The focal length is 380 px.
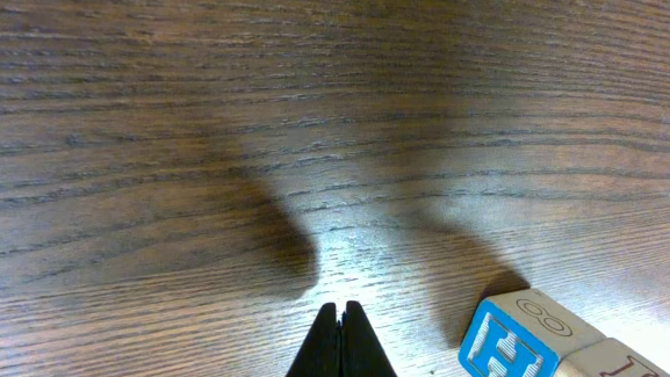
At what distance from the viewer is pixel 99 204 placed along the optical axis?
0.07 m

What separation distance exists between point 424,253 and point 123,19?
9.4 centimetres

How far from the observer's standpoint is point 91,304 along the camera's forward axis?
3.16 inches

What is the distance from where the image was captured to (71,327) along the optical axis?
0.08 meters

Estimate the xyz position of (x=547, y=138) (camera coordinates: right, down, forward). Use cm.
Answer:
(6.7, -1.6, 11.6)

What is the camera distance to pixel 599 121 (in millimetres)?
123

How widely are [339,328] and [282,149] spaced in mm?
42

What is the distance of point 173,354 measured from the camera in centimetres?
9.3

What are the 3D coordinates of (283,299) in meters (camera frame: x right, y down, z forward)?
(-0.013, 0.030, 0.100)

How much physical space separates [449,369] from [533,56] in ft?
0.39

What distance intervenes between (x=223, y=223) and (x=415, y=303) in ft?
0.23

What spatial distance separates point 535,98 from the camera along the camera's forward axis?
0.11m

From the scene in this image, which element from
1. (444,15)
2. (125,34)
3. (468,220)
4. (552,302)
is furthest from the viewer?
(552,302)

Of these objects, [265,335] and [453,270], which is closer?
[265,335]

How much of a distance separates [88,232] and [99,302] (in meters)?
0.02

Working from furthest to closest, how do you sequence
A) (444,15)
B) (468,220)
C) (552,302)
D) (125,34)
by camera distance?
1. (552,302)
2. (468,220)
3. (444,15)
4. (125,34)

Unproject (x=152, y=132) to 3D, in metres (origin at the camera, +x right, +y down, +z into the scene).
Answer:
(-0.034, -0.011, 0.072)

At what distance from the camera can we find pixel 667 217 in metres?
0.17

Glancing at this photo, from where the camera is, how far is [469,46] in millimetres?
91

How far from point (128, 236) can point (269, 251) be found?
0.03m

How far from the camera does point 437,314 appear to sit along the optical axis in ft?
0.42

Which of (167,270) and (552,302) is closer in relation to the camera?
(167,270)
